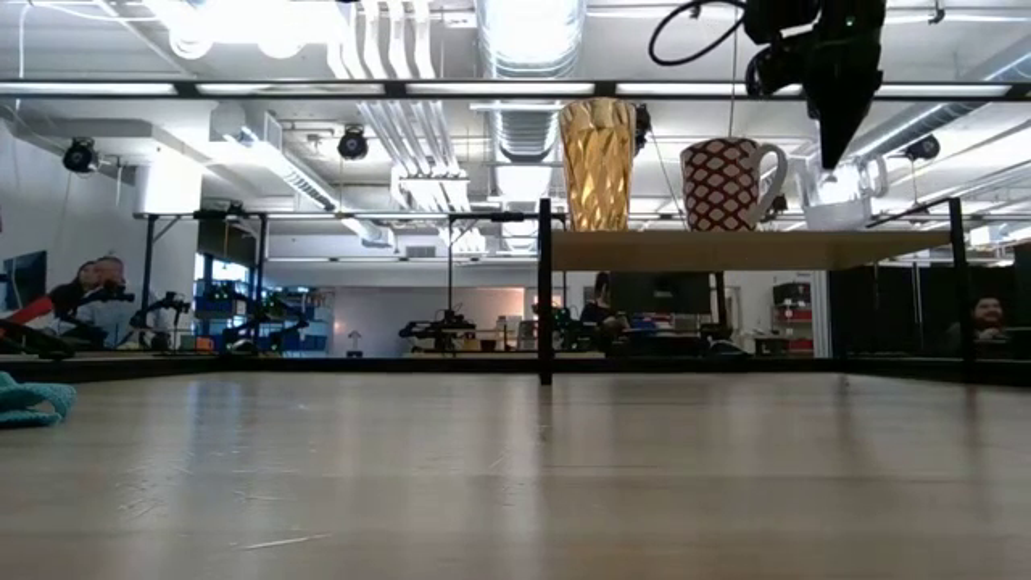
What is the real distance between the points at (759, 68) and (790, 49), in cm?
3.3
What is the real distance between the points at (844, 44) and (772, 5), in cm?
14.0
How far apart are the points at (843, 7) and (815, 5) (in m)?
0.052
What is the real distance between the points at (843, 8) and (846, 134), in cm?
12.1
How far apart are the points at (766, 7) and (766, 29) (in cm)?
2.6
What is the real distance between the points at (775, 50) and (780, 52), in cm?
0.5
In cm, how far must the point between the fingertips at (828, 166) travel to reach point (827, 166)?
0.6
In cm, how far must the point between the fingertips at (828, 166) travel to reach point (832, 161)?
0.8
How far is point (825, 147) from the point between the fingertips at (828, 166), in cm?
2.2
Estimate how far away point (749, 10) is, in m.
0.586
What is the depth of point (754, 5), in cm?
58.1
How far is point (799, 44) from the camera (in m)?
0.532
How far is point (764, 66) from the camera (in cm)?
55.0
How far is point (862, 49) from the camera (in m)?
0.456
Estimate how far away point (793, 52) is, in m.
0.529
